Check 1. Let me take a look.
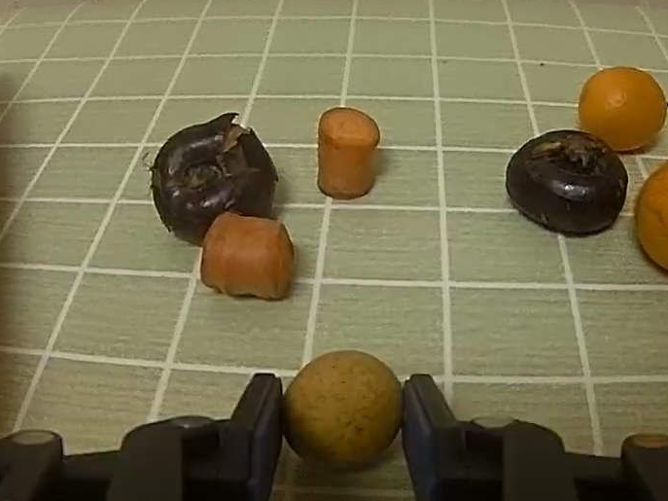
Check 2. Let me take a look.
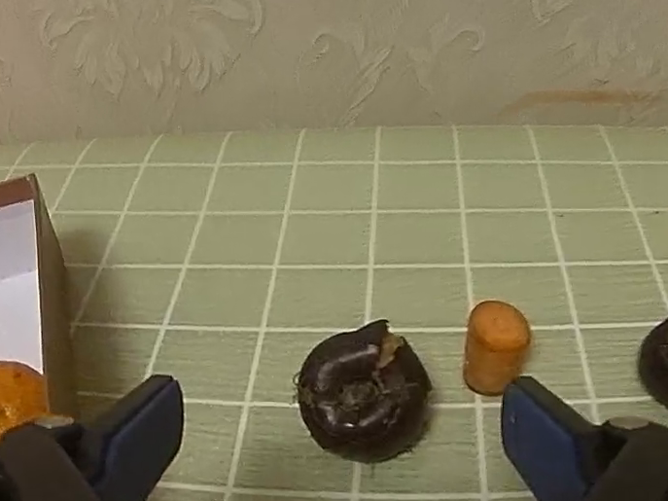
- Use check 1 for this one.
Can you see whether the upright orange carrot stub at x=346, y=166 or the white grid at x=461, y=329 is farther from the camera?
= upright orange carrot stub
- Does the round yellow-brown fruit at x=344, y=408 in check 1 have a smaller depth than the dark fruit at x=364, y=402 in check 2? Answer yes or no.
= yes
